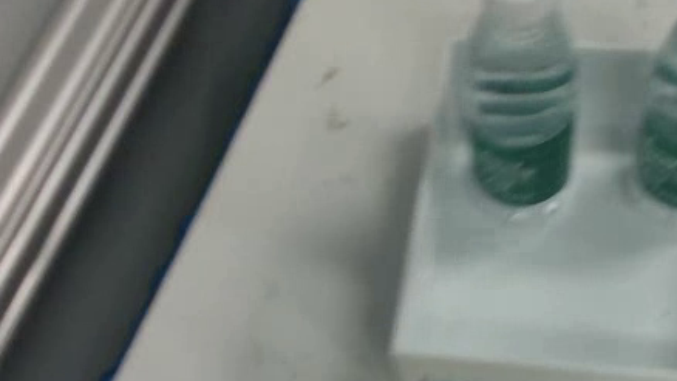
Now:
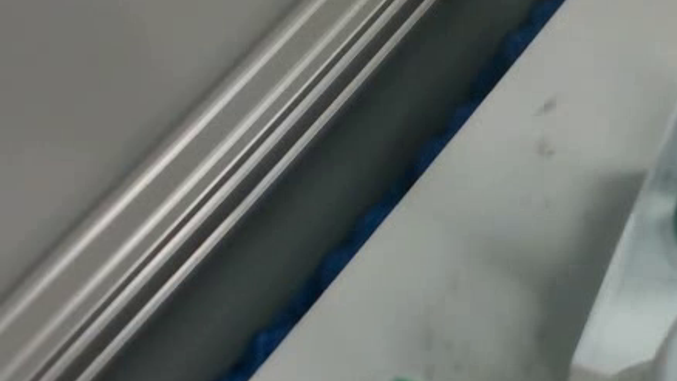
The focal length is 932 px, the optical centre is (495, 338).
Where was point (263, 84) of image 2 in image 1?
[19, 121]
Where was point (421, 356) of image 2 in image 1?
[253, 374]
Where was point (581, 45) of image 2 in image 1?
[345, 1]
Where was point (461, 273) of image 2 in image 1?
[275, 275]
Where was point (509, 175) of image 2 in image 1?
[301, 159]
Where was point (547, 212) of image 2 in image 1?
[350, 189]
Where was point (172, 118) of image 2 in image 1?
out of view
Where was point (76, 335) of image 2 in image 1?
out of view
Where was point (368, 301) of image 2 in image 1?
[184, 330]
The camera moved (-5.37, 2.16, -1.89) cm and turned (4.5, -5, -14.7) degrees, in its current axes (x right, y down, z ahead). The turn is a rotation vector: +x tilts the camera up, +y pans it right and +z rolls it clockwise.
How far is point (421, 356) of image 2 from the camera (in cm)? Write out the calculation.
Match in image 1: (253, 374)
Lens distortion: small
Corrected for the turn = (253, 374) rotated by (-4.5, 5, 14.7) degrees = (326, 394)
Parallax in x = 326 - 421 = -95 px
Pixels from centre = 326 - 495 = -169 px
Depth = (focal length · move right - pixels from centre · move ahead) / parallax = (932 · (-5.37) - (-169) · (-1.89)) / (-95) = (-5004.84 - 319.41) / (-95) = -5324.25 / (-95) = 56.0 cm
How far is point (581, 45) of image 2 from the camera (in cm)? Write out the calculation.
Match in image 1: (345, 1)
Lens distortion: small
Corrected for the turn = (345, 1) rotated by (-4.5, 5, 14.7) degrees = (507, 67)
Parallax in x = 507 - 581 = -74 px
Pixels from centre = 507 - 495 = 12 px
Depth = (focal length · move right - pixels from centre · move ahead) / parallax = (932 · (-5.37) - 12 · (-1.89)) / (-74) = (-5004.84 - (-22.68)) / (-74) = -4982.16 / (-74) = 67.3 cm
